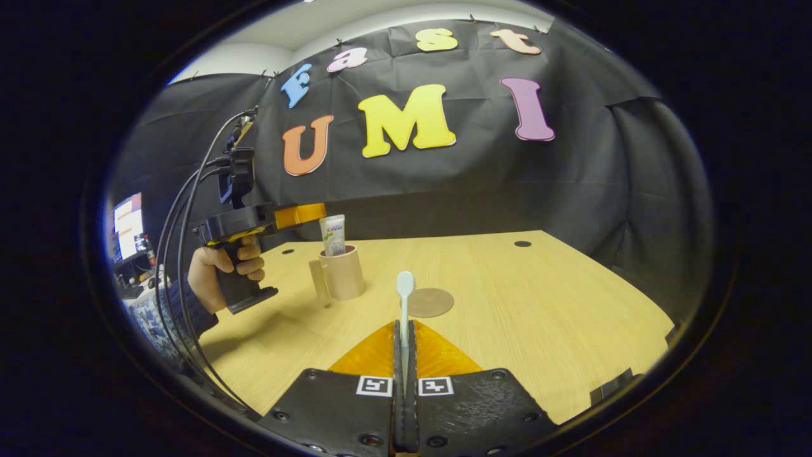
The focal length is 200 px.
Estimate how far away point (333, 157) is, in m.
0.768
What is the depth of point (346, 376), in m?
0.068
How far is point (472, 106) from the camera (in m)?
0.583
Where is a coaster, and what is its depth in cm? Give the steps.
Position in the image: (429, 300)
Edge pixels: (408, 303), (453, 303)
Apparent size = 453 − 408 = 45 px
Physical size ≈ 7.7 cm
Distance from the camera = focal length × physical size ÷ apparent size = 200 × 7.7 ÷ 45 = 34.2 cm
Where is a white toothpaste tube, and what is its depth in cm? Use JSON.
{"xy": [331, 223], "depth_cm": 35.1}
